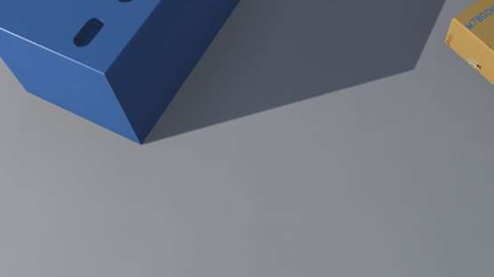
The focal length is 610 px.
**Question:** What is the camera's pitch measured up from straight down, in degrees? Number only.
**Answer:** 27

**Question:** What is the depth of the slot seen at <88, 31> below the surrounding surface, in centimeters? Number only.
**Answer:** 0.7

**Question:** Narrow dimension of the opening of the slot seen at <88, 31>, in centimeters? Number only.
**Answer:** 0.8

